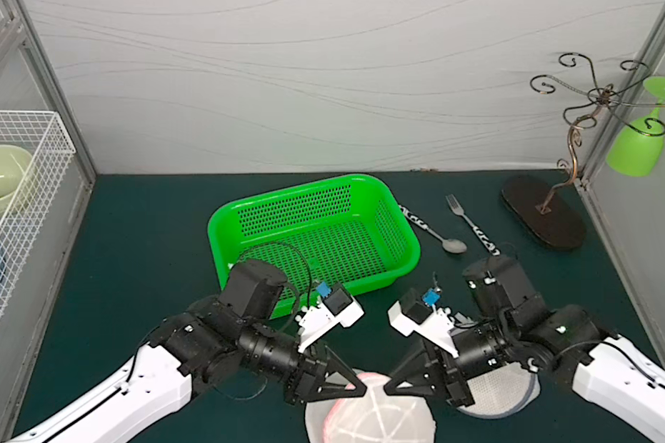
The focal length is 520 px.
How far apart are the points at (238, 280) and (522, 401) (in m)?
0.530
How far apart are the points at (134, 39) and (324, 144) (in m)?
0.448
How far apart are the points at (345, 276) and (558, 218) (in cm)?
49.5
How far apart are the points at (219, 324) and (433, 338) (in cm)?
25.4
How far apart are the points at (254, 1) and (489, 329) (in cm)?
69.9
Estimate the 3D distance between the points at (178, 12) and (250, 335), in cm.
65.5
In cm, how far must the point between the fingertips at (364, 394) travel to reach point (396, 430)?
6.6
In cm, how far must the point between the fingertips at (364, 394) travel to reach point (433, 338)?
12.0
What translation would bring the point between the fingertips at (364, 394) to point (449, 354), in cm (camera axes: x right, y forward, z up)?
9.9, -3.7, 6.0
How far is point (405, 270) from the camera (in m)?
0.956
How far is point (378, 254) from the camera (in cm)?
109.1
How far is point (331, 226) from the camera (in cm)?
114.0
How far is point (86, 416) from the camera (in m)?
0.470
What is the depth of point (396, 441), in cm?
67.7
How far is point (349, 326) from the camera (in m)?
0.638
